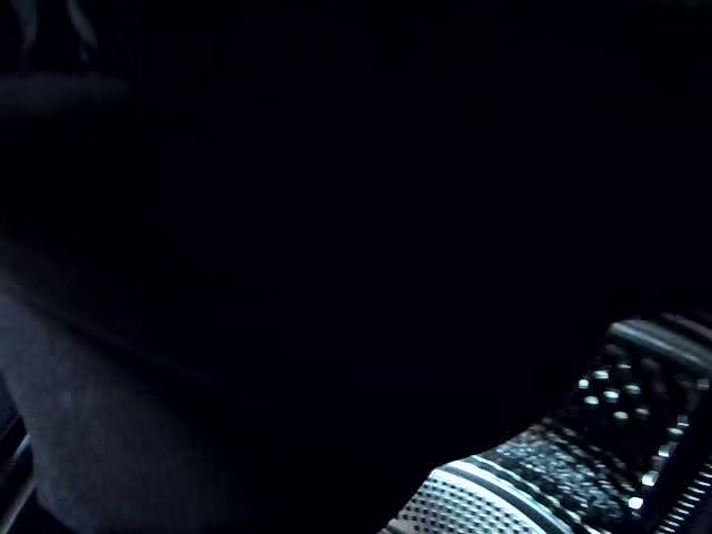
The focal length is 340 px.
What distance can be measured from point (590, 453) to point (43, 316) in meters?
0.426

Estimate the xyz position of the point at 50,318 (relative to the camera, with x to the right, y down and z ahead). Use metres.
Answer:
(-0.064, 0.008, 0.068)

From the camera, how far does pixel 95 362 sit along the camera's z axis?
0.068m

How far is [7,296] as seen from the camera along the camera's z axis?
0.069 metres

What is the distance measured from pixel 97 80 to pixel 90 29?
0.013 metres

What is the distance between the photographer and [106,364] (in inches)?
2.68

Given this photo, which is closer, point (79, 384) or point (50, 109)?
point (79, 384)

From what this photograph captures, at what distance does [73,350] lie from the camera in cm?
6.9

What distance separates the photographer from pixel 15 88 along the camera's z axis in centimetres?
6.7

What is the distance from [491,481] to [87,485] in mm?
446

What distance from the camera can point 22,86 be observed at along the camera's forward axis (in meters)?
0.067

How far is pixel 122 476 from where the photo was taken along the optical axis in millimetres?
76

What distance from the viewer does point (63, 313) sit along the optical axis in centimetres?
6.7

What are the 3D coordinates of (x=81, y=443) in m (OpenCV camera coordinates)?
(-0.060, 0.035, 0.072)

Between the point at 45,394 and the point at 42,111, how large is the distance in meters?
0.099

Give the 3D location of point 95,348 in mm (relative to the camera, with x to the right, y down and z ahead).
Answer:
(-54, 14, 68)

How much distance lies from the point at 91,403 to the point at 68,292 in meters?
0.024

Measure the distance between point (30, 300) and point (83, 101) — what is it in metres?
0.071

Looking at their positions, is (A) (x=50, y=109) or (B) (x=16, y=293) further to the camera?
(A) (x=50, y=109)

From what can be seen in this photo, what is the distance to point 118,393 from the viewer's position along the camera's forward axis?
0.224 feet

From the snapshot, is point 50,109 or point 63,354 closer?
point 63,354
